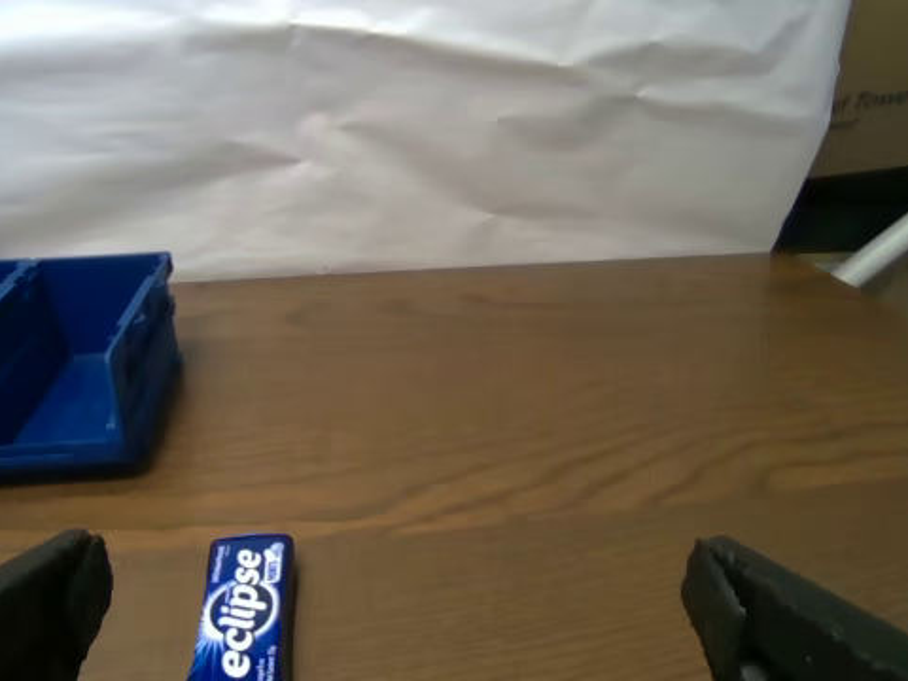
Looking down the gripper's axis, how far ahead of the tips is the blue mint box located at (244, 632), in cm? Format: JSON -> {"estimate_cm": 9.2}
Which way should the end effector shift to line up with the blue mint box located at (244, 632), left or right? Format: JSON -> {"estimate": "left"}
